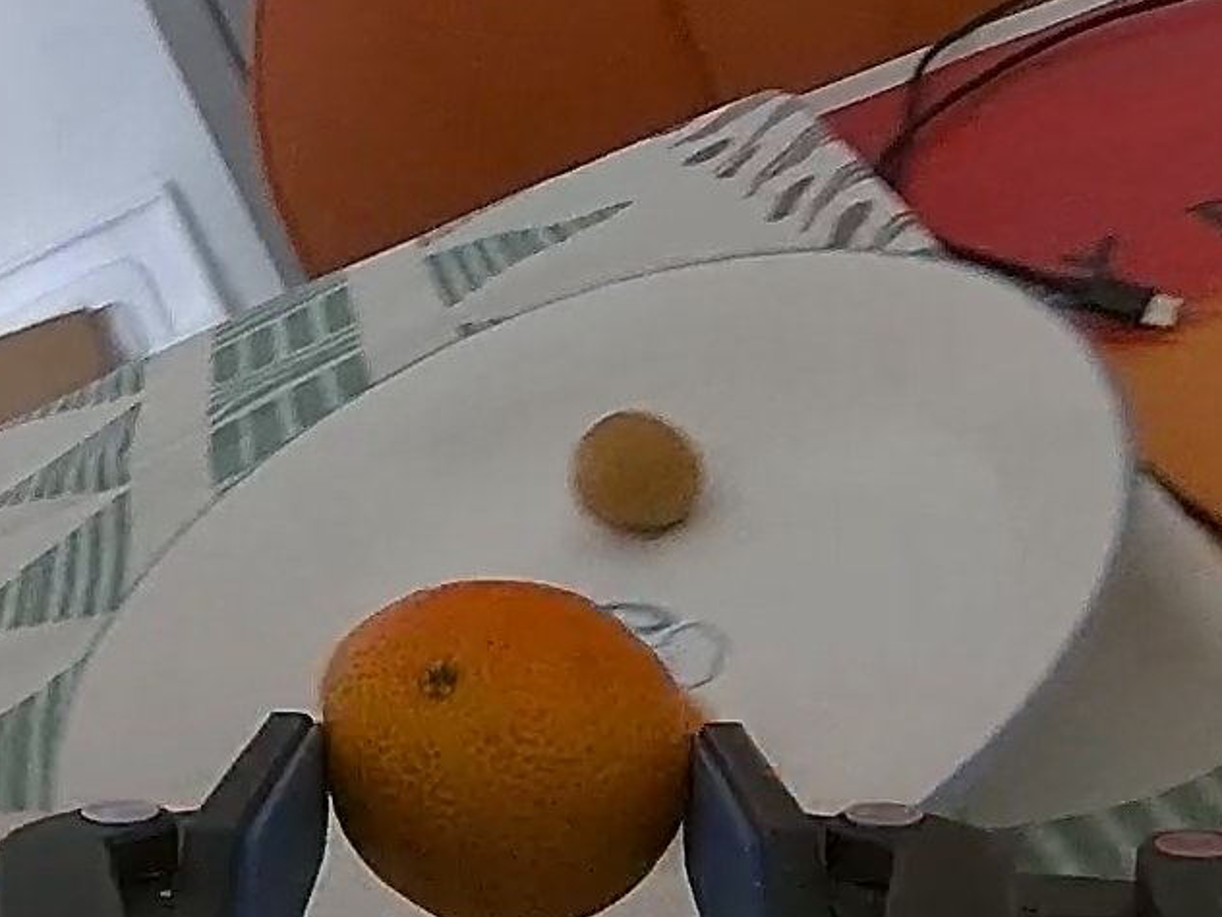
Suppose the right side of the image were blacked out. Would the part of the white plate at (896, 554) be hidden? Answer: Yes.
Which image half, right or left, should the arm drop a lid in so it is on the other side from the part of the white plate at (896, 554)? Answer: Left.
